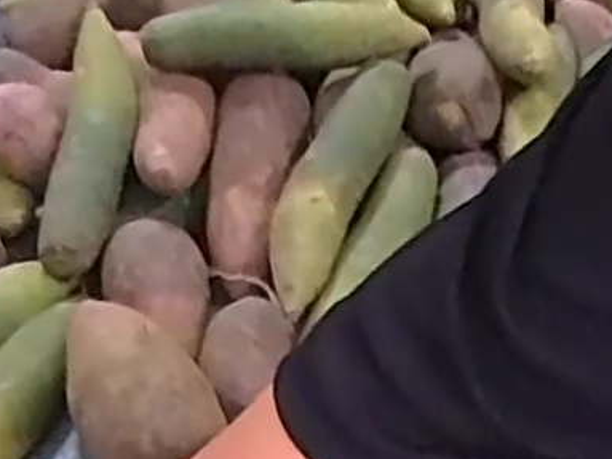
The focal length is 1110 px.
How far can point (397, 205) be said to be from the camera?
0.821 m

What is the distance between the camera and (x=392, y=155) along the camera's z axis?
838mm

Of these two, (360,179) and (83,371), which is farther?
(360,179)

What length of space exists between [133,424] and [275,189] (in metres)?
0.261

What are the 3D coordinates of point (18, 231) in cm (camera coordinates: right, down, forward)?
(-21.9, 0.1, 83.3)

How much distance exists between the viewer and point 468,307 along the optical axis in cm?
26.8

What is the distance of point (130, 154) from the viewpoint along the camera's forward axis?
82.7 centimetres

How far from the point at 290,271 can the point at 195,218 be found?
12.9 cm

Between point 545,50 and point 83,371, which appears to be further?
point 545,50

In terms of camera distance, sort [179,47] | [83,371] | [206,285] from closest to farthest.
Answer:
[83,371] → [206,285] → [179,47]

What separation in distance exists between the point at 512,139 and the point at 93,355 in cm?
41.6

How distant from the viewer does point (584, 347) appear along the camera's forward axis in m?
0.255

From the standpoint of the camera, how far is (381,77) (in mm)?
849

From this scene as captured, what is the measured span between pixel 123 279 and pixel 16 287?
78 mm

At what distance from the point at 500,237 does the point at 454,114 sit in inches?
24.15

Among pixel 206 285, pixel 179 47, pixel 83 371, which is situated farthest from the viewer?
pixel 179 47

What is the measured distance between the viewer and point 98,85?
0.838 metres

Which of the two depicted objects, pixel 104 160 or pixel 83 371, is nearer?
pixel 83 371

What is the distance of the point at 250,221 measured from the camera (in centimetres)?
82.0

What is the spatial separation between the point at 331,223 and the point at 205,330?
123 mm

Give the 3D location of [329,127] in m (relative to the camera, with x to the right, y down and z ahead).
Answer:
(0.017, -0.074, 0.806)

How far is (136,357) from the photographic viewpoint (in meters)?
0.646

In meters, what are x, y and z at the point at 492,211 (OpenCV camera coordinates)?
(0.046, -0.004, 0.277)
